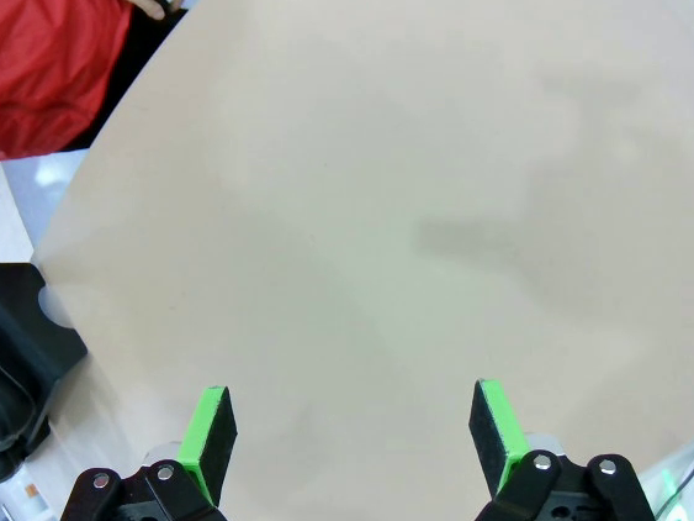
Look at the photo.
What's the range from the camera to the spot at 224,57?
Around 37.4 centimetres.
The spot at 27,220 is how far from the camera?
Around 197.0 centimetres.
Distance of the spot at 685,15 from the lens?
About 23.2 centimetres.
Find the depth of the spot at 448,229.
That's 32.9 centimetres.
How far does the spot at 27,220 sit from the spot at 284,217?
231.1 centimetres
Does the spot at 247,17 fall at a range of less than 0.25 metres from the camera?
Nope
